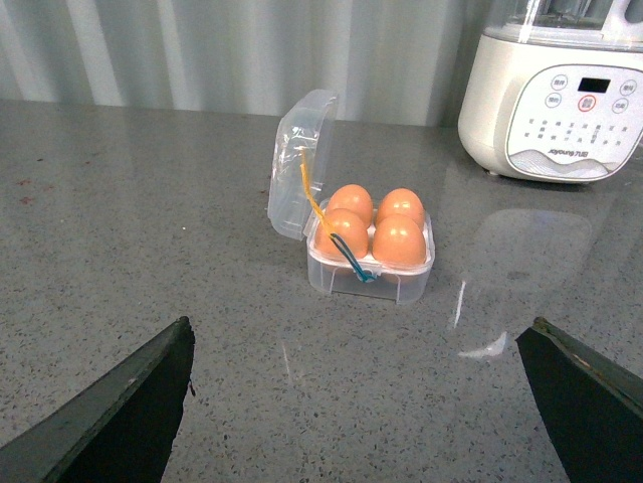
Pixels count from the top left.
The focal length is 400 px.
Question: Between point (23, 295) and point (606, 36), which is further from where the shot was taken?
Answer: point (606, 36)

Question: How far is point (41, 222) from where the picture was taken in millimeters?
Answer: approx. 387 millimetres

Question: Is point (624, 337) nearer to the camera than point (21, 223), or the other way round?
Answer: point (624, 337)

